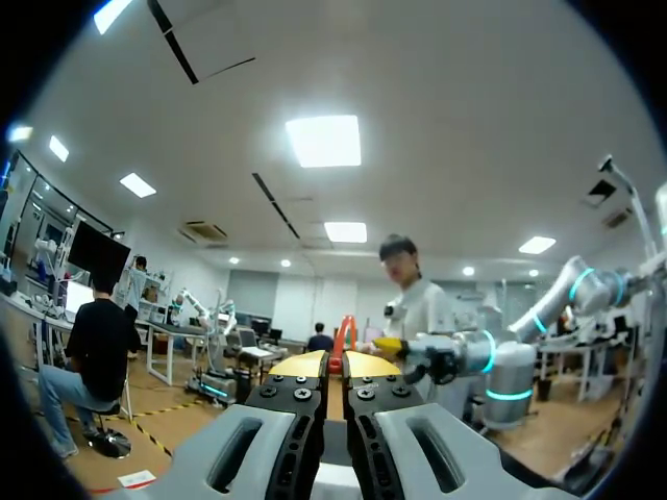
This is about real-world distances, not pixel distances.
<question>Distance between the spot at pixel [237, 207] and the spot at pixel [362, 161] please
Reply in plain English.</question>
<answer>Just about 1.96 meters.</answer>
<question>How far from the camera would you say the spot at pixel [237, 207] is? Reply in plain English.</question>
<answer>The depth is 2.93 meters.</answer>
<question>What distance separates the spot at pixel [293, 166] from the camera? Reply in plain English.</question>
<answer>I'd estimate 2.12 meters.</answer>
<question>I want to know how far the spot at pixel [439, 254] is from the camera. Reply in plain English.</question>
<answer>About 3.95 meters.</answer>
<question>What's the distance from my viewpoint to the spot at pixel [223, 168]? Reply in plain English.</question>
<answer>Somewhere near 2.11 meters.</answer>
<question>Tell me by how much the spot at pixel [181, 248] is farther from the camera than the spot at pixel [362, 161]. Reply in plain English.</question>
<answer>2.28 meters, approximately.</answer>
